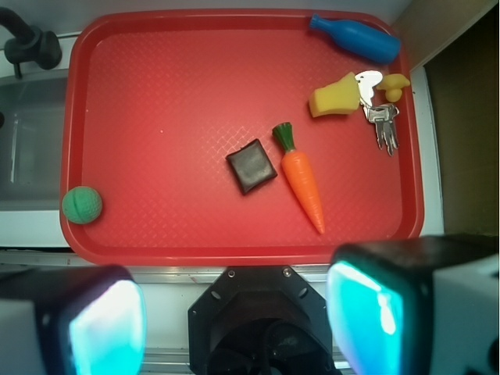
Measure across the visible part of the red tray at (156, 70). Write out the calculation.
Real size ≈ 40.8 cm
Edge pixels: (64, 138), (416, 138)
Apparent size = 416 − 64 = 352 px
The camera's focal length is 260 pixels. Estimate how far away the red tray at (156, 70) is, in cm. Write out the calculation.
Distance = focal length × real size ÷ apparent size = 260 × 40.8 ÷ 352 = 30.1 cm
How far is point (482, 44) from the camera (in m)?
0.230
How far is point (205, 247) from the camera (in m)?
0.290
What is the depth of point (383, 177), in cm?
30.0
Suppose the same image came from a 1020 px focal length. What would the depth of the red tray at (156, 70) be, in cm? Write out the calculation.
Distance = focal length × real size ÷ apparent size = 1020 × 40.8 ÷ 352 = 118.2 cm
